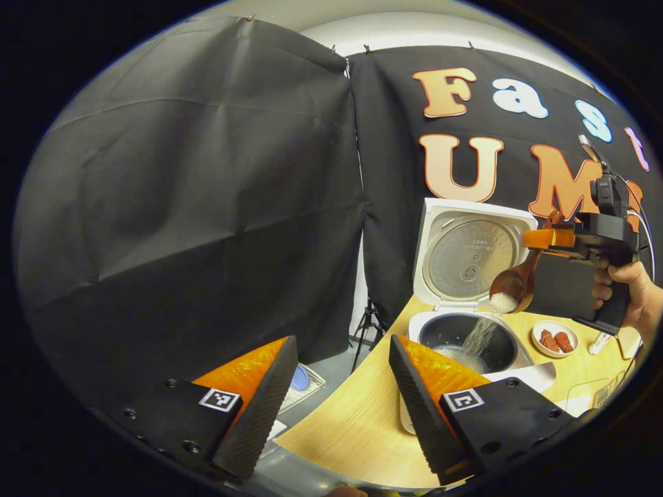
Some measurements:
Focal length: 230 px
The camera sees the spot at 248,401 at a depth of 7 cm.
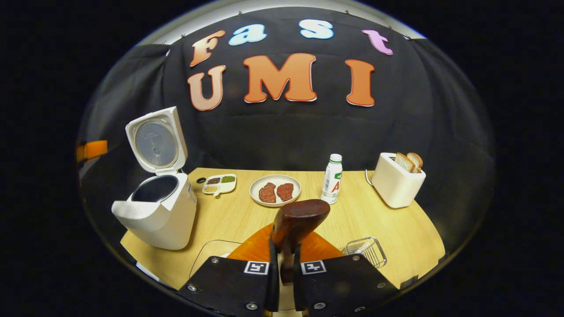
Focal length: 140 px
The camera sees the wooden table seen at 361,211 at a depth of 43 cm.
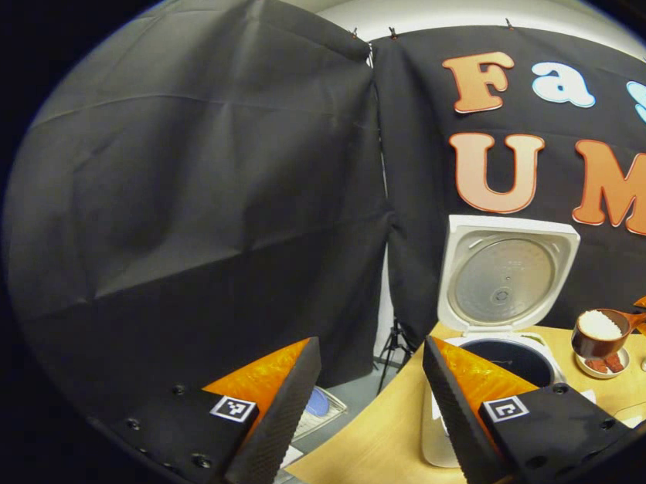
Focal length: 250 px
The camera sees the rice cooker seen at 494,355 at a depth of 34 cm.
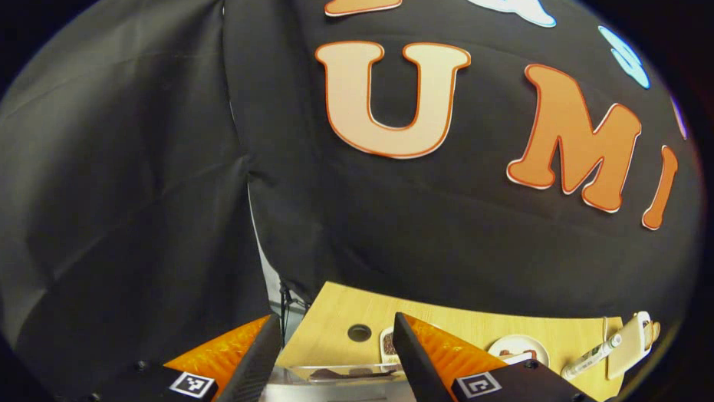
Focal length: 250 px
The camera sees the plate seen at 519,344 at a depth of 40 cm.
